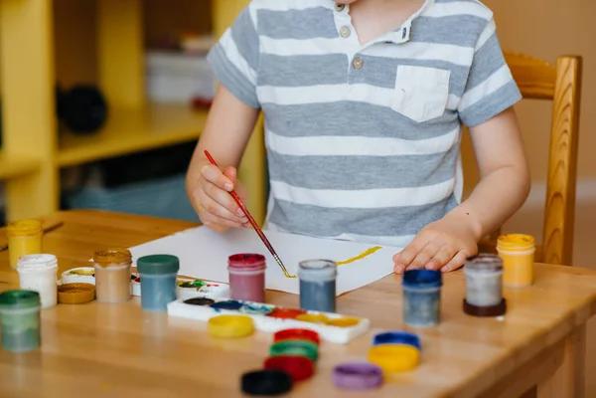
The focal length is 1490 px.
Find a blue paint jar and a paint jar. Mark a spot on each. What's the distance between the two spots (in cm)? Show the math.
Blue paint jar: at (421, 298), depth ≈ 124.0 cm
Paint jar: at (484, 286), depth ≈ 126.8 cm
Offset in the image plane ≈ 5.6 cm
Depth offset = 126.8 - 124.0 = 2.8 cm
Straight-line distance = √(offset in the image plane² + depth offset²) = √(5.6² + 2.8²) = 6.3 cm
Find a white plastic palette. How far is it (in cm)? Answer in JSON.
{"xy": [271, 321], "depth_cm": 124.4}
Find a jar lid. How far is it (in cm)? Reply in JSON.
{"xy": [394, 357], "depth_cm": 115.1}
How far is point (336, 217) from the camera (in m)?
1.695
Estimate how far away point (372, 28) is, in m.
1.694
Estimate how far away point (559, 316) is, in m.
1.274
